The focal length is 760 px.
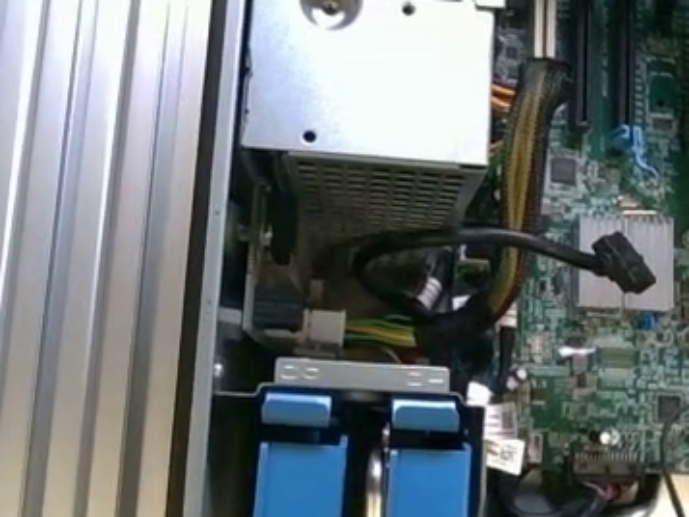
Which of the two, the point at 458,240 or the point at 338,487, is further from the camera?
the point at 458,240

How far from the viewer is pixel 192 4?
393 millimetres

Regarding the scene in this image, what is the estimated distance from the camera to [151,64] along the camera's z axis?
387 mm

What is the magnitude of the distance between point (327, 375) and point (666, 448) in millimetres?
203

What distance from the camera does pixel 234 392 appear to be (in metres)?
0.192

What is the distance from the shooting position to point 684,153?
0.350m

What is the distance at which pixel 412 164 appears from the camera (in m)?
0.197

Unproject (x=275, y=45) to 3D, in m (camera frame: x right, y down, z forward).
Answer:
(-0.017, -0.054, 0.201)

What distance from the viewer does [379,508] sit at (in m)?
0.191

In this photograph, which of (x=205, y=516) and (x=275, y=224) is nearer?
(x=205, y=516)

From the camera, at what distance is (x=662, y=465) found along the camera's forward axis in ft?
0.979

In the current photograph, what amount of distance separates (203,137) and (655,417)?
240mm

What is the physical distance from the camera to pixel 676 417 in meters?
0.324

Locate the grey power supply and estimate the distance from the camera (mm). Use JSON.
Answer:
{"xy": [375, 43], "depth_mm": 202}

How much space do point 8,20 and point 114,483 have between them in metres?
0.225

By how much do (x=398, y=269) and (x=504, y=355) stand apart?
6.6cm

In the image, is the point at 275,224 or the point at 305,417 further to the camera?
the point at 275,224

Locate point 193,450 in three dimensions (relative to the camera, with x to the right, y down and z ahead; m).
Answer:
(-0.034, 0.044, 0.177)
